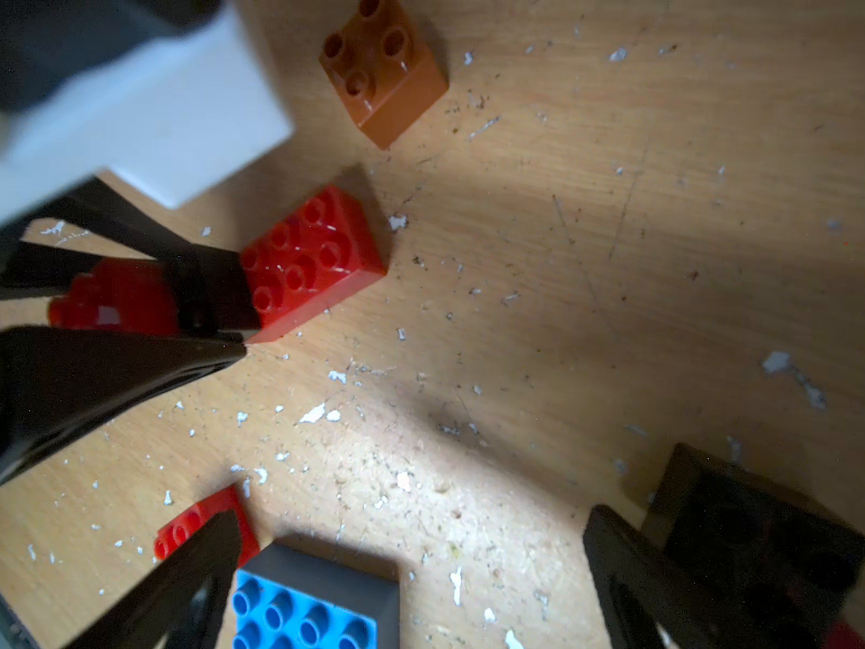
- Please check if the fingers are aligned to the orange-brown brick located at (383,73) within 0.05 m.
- nope
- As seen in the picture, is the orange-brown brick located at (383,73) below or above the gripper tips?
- above
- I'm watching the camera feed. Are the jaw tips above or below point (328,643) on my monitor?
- above
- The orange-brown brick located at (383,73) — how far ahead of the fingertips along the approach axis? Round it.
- about 3 in
